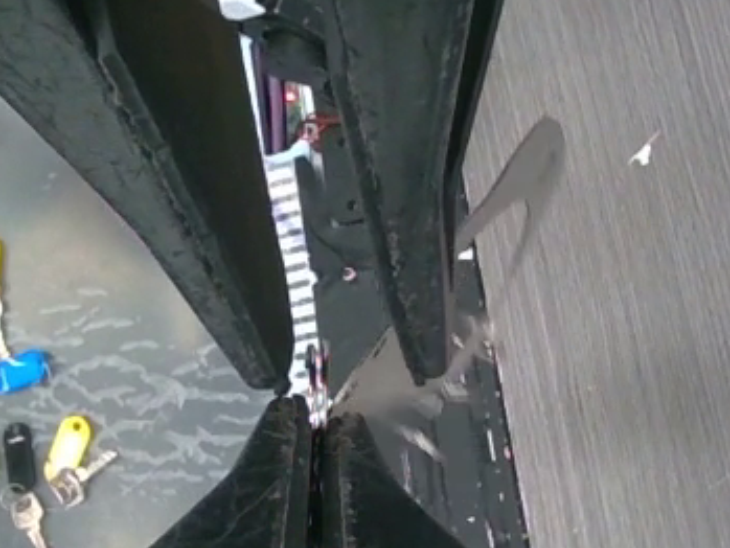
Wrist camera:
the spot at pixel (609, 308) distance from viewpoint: 491 mm
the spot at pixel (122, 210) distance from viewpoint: 116 mm
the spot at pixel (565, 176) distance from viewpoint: 511 mm
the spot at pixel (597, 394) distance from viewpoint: 486 mm
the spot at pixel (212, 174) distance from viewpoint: 123 mm
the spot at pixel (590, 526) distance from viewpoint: 476 mm
